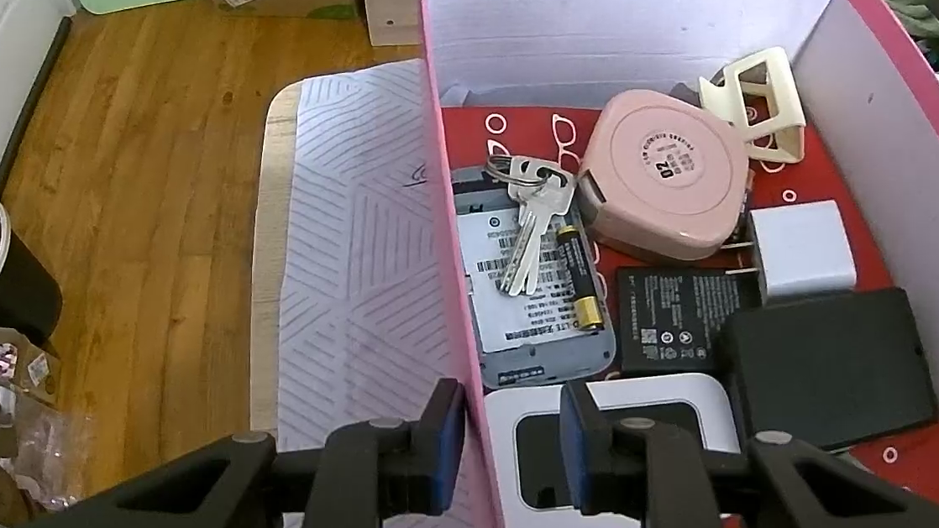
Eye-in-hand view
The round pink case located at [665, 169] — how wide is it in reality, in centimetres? about 7.3 cm
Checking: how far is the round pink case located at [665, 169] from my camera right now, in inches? about 10.3 in
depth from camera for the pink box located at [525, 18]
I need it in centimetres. about 25.3 cm
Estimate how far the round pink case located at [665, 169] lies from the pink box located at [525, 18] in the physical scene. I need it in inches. about 3.5 in
